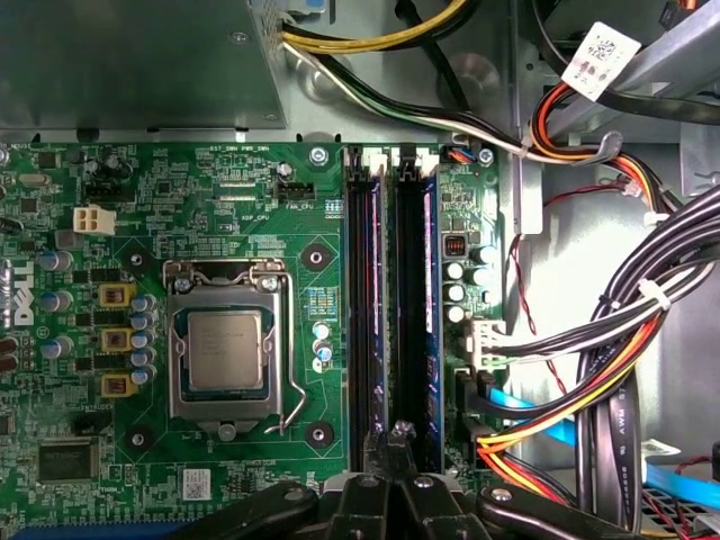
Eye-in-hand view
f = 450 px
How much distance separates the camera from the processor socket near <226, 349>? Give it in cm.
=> 18 cm
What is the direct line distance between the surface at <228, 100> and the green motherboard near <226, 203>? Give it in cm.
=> 4 cm
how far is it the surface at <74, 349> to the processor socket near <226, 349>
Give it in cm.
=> 6 cm
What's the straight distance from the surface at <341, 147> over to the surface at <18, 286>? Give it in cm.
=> 15 cm
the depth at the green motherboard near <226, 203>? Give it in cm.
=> 19 cm
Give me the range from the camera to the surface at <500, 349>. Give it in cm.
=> 16 cm
